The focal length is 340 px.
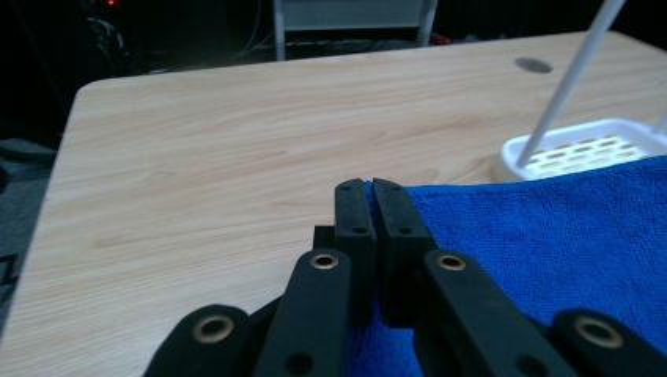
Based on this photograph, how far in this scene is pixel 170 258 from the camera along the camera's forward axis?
218 millimetres

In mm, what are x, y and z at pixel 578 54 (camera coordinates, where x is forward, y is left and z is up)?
(200, -145, 80)

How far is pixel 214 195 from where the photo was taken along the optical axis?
0.847 ft

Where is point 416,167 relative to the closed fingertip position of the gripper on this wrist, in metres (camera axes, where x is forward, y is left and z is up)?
(0.181, -0.061, 0.026)

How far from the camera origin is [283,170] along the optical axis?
11.12 inches

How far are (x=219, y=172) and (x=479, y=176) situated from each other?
0.22 metres

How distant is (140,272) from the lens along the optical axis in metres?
0.21

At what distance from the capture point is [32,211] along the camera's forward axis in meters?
0.99

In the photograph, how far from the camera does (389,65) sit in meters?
0.44

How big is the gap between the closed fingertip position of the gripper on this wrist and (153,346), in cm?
14.6

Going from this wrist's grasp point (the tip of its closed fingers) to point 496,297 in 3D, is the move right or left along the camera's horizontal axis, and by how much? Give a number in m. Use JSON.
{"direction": "right", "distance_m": 0.019}

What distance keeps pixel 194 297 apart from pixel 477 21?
8.274 feet

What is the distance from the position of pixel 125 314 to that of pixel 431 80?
1.252 feet

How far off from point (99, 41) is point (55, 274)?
147.4cm

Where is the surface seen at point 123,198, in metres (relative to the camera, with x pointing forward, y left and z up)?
(0.251, 0.155, -0.007)

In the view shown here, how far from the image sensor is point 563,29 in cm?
133.3

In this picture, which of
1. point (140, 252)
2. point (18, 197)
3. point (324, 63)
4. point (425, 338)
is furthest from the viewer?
point (18, 197)

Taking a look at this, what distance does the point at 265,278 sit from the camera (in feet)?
0.69

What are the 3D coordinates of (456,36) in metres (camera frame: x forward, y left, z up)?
(2.250, -0.814, 1.009)

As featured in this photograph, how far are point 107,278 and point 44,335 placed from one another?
3.8 cm

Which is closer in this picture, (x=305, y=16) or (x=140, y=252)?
(x=140, y=252)

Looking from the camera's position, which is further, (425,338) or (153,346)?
(153,346)

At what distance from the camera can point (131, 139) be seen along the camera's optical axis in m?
0.30

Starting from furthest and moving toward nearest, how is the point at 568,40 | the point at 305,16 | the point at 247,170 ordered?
the point at 305,16 > the point at 568,40 > the point at 247,170

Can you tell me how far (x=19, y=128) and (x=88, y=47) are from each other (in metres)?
0.33

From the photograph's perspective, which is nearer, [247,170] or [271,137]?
[247,170]

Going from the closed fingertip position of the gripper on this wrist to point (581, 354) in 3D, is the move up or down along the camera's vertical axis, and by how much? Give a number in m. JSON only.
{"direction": "down", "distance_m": 0.017}
